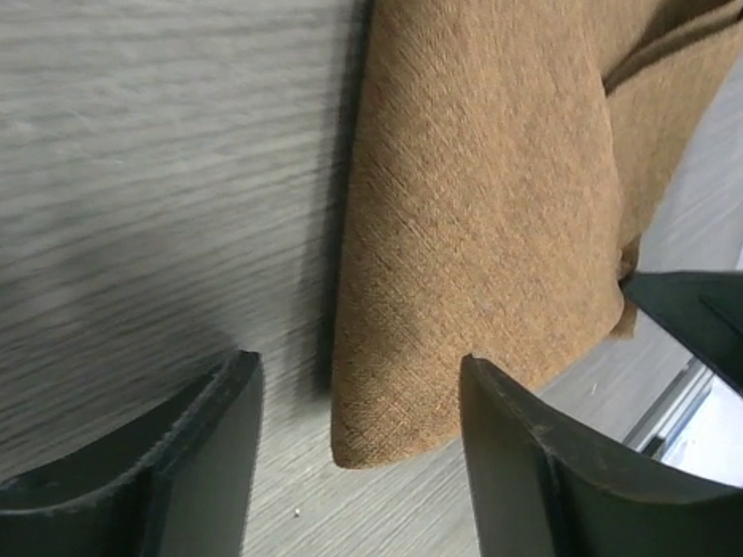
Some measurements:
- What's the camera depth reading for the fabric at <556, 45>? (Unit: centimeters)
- ~18.9 centimeters.
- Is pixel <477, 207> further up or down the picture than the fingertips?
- Up.
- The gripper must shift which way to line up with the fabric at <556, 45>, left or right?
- Right.
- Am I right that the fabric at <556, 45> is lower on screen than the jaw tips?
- No.
